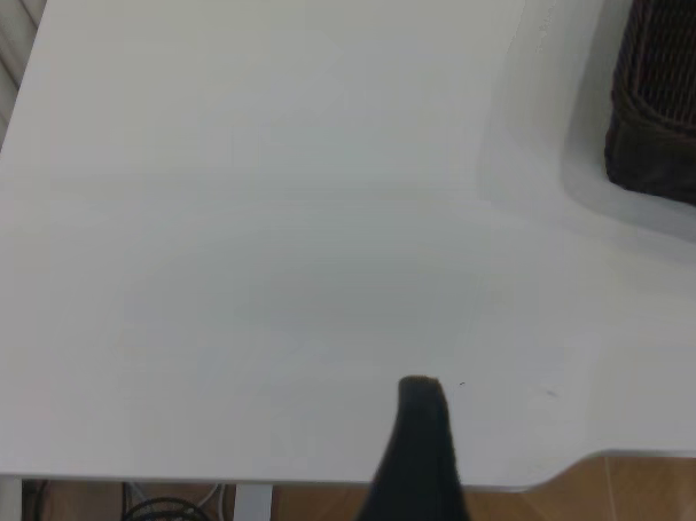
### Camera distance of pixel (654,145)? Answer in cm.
47.9

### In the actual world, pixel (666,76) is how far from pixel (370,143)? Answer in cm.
25.0

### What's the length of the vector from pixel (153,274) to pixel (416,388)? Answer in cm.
42.6

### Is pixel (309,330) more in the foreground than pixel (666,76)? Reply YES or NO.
YES

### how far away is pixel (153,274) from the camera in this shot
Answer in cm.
51.6

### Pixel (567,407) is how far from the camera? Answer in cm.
47.2

